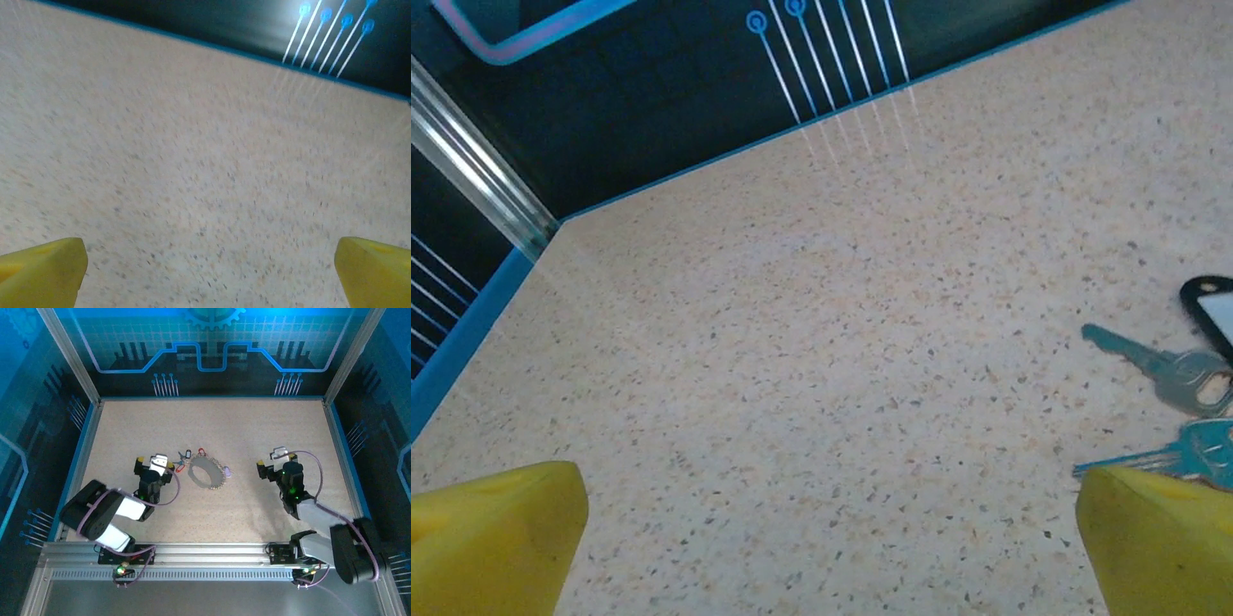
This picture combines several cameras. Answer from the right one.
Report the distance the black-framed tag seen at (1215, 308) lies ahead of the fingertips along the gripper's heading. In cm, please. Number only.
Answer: 9.4
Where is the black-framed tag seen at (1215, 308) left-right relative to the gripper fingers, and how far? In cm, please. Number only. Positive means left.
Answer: -13.9
